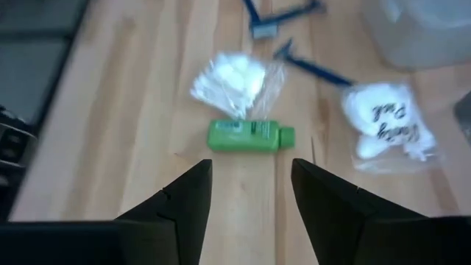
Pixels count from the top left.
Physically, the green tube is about 3.8 inches in length.
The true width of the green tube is 1.3 inches.
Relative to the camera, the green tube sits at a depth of 10.6 inches.
